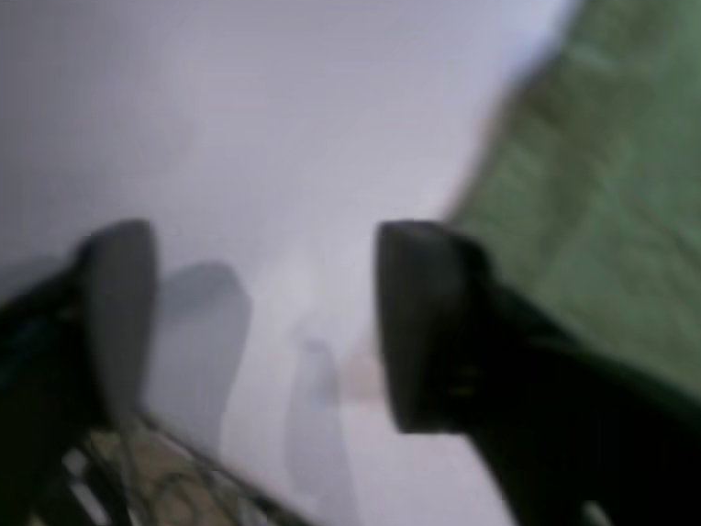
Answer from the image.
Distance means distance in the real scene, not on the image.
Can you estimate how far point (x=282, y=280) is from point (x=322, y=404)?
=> 45 mm
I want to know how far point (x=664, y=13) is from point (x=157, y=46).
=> 217 mm
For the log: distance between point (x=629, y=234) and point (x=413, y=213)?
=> 94 mm
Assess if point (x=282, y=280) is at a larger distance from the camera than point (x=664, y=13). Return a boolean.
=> False
